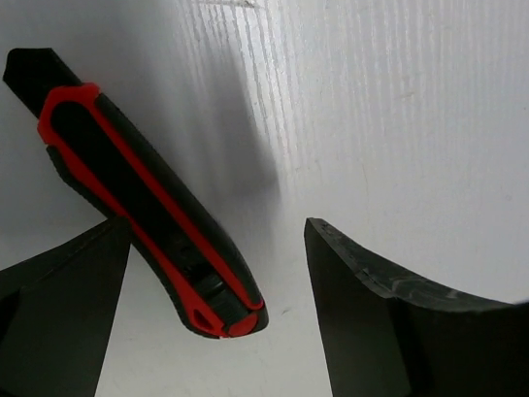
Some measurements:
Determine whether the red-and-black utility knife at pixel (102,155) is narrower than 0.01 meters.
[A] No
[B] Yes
[A]
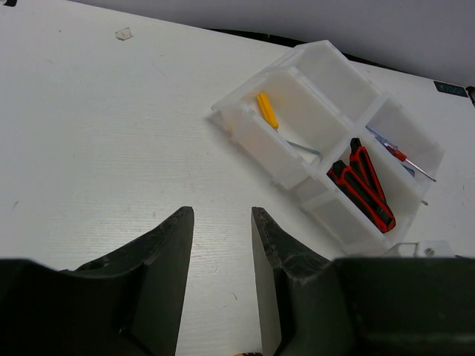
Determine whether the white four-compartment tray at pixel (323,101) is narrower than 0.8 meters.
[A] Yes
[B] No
[A]
